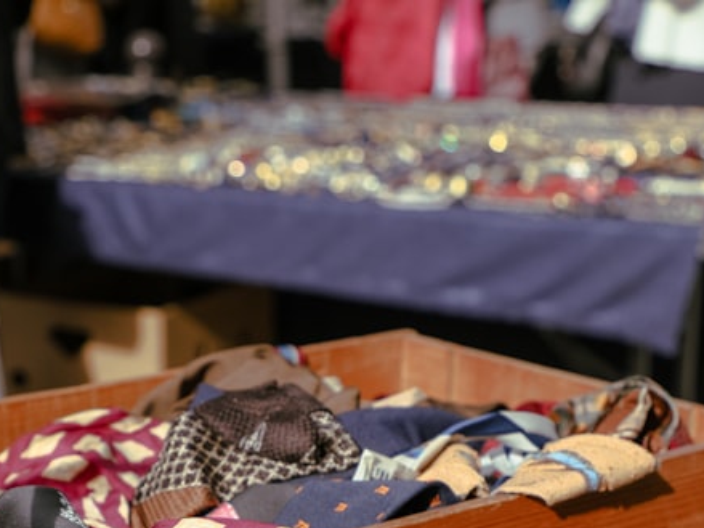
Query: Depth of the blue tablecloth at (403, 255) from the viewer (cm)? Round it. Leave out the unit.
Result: 403
